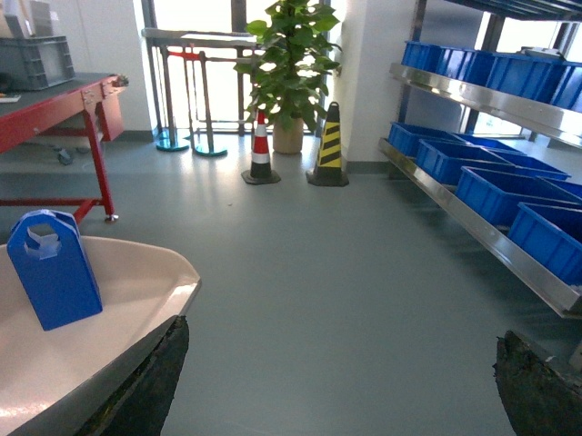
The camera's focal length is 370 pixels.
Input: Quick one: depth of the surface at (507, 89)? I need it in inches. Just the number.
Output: 64.1
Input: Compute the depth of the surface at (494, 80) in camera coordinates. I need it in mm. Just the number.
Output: 1711
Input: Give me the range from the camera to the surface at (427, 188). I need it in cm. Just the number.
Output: 223.6
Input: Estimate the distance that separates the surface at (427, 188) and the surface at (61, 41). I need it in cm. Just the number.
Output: 220.6
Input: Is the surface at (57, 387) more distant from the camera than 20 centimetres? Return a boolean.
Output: true
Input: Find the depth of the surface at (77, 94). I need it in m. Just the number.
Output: 1.824
